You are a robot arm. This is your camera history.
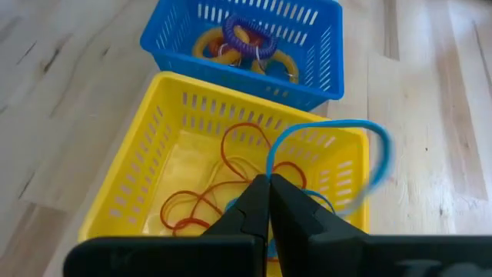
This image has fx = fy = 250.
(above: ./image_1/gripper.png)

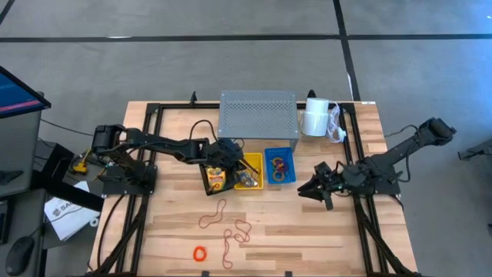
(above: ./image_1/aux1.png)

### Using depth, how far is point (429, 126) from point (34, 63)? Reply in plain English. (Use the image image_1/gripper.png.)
Roughly 39.1 cm in a straight line.

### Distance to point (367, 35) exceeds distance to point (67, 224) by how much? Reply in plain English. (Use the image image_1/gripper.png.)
Estimated 14.6 cm.

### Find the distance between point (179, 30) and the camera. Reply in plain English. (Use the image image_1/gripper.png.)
It's about 22.5 cm away.

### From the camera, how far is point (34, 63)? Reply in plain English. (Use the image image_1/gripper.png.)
Approximately 21.1 cm.

